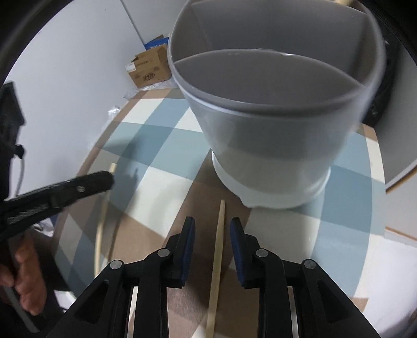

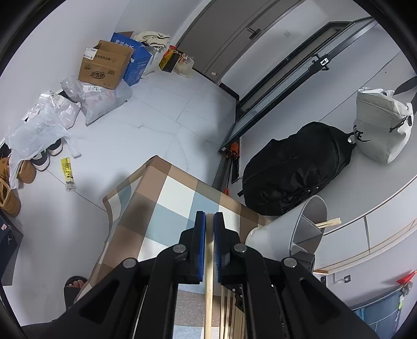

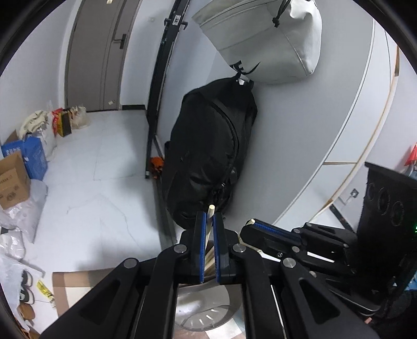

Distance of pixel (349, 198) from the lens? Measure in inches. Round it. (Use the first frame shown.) Approximately 4 inches.
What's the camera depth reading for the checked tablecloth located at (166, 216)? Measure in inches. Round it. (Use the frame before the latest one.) The checked tablecloth located at (166, 216) sits about 10 inches away.
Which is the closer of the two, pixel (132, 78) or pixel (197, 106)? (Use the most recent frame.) It's pixel (197, 106).
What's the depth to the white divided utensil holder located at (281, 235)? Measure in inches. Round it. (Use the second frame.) 9 inches.
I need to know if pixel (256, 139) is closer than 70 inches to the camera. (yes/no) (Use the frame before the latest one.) yes
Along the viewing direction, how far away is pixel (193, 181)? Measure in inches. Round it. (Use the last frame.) It's 15 inches away.
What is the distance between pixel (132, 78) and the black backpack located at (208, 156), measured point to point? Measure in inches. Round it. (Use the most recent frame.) My estimate is 77 inches.
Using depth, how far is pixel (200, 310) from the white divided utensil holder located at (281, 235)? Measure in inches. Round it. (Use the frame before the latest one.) They're about 7 inches apart.
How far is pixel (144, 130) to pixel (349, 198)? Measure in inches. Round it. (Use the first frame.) Straight line: 10 inches.
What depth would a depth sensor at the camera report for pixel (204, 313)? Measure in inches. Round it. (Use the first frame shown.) Maybe 4 inches.
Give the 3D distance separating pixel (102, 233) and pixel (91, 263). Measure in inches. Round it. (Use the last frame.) Roughly 7 inches in a straight line.
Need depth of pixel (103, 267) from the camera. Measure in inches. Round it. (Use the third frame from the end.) 5 inches.
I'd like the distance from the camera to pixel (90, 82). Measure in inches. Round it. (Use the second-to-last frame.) It's roughly 22 inches from the lens.
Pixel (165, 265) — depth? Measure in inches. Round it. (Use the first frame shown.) Somewhere near 3 inches.
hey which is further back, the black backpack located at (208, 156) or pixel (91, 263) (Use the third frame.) pixel (91, 263)
